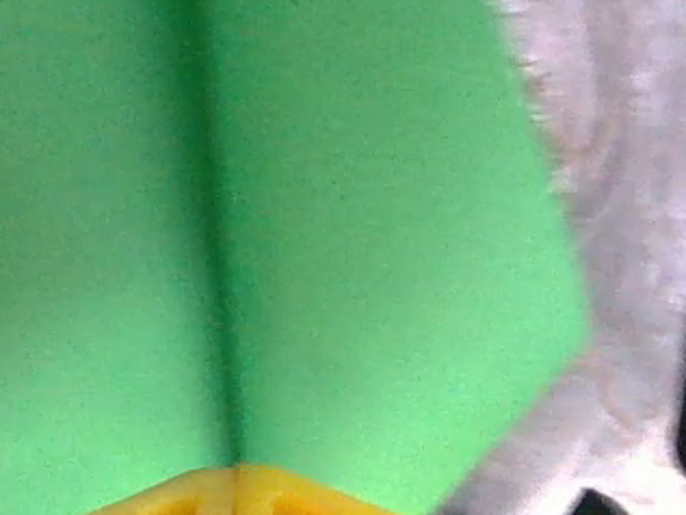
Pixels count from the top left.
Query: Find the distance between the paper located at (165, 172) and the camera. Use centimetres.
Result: The camera is 10.9 centimeters from the paper located at (165, 172).
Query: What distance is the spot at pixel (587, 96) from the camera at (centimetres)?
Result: About 18.6 centimeters from the camera.
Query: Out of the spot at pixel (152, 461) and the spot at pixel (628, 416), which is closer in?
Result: The spot at pixel (152, 461), it seems.
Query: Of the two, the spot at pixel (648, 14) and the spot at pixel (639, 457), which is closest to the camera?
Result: The spot at pixel (648, 14), by the look of it.
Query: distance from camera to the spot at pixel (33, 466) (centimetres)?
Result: Roughly 11.1 centimeters.
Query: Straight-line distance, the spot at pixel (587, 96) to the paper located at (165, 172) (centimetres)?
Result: It's about 10.9 centimeters.
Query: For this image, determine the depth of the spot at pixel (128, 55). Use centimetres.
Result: I'd estimate 9.9 centimeters.
